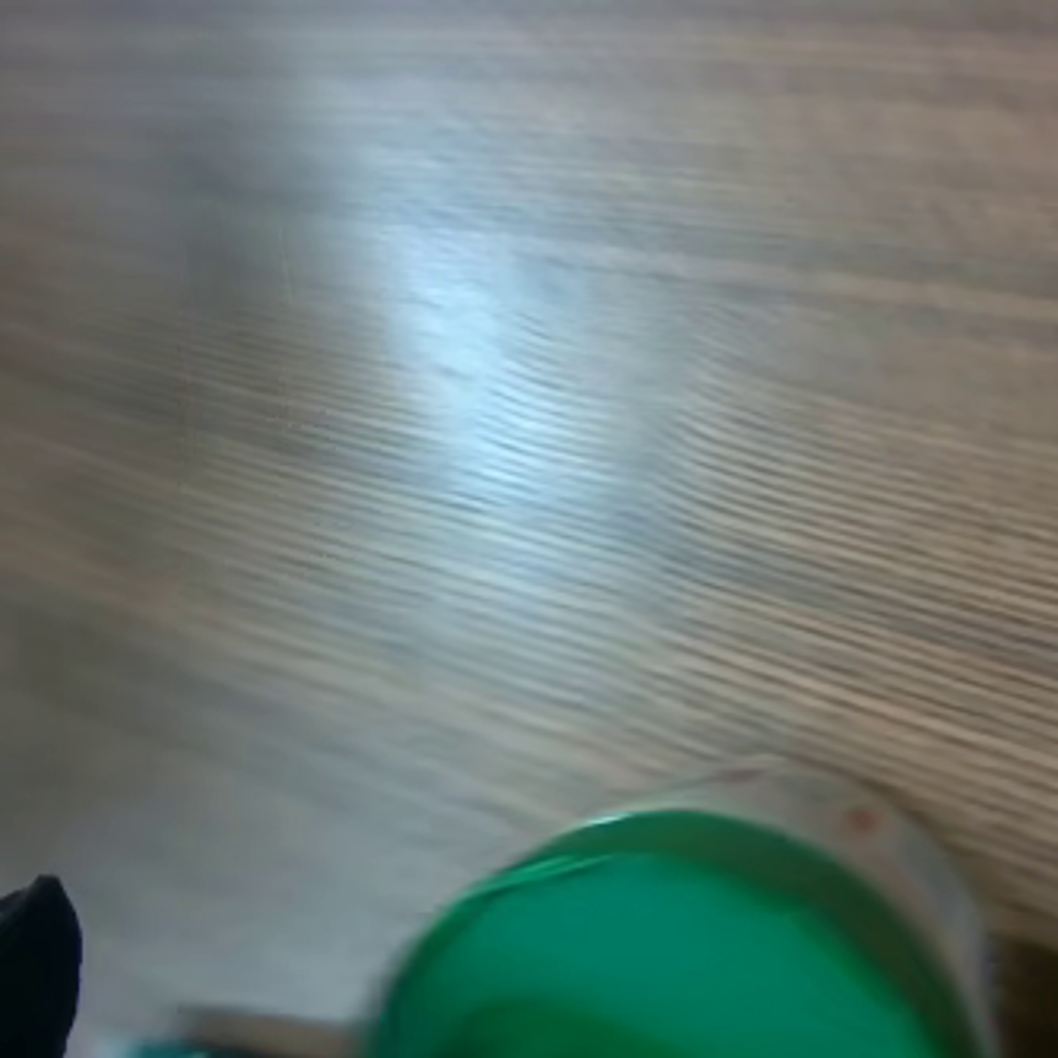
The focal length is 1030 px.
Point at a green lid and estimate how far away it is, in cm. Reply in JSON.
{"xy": [679, 986], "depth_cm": 9.7}
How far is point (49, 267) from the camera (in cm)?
24.8
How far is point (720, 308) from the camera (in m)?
0.187
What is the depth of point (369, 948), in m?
0.204
